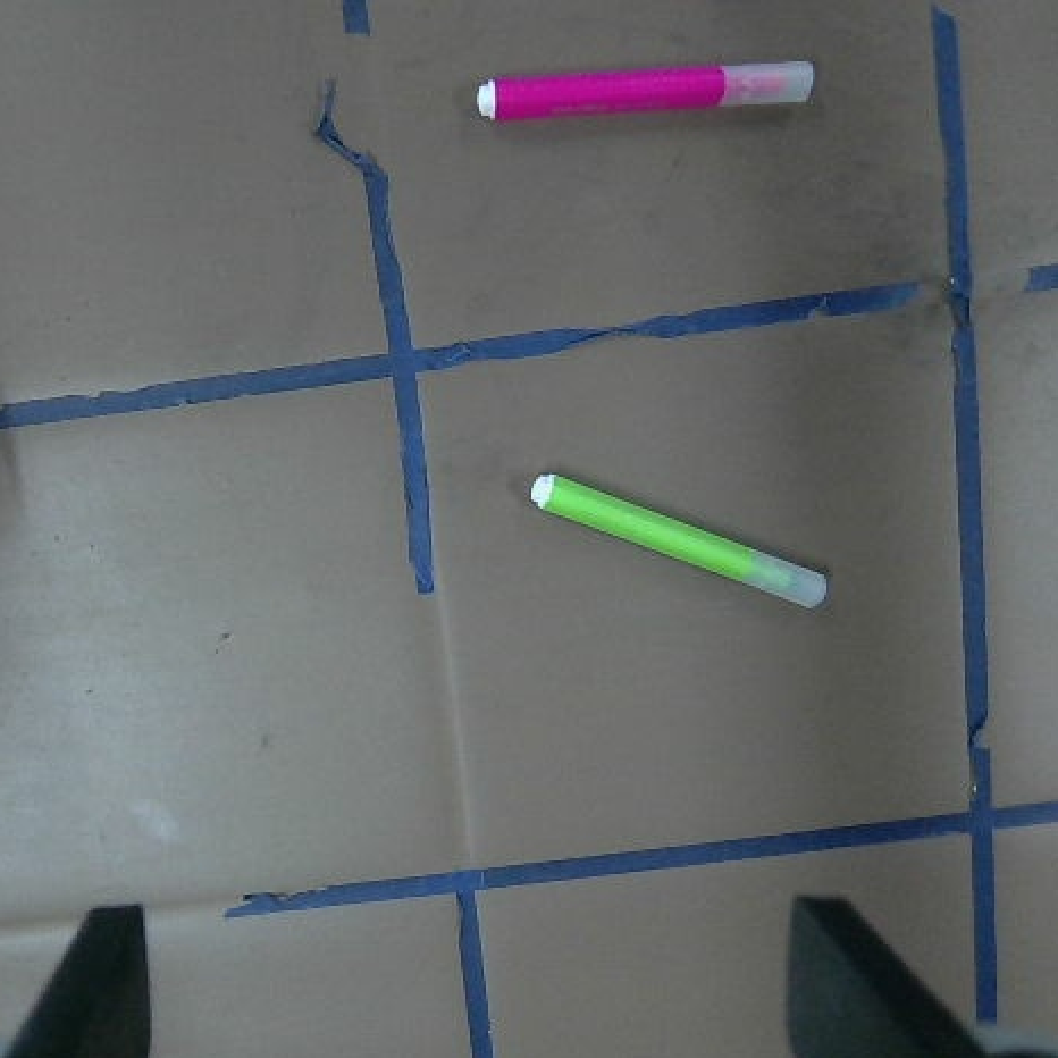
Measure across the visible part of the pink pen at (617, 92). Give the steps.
Actual size ≈ 13.6 cm
Endpoints: (475, 101), (813, 81)
Size in the image = √((813 - 475)² + (101 - 81)²) = 339 px
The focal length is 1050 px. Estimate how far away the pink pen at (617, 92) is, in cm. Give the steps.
Distance from the camera = focal length · actual size / size in the image = 1050 · 13.6 / 339 = 42.1 cm
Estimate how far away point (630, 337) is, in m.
0.450
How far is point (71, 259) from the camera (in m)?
0.448
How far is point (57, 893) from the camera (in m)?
0.494
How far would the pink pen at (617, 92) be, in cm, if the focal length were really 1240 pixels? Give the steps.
Distance from the camera = focal length · actual size / size in the image = 1240 · 13.6 / 339 = 49.7 cm
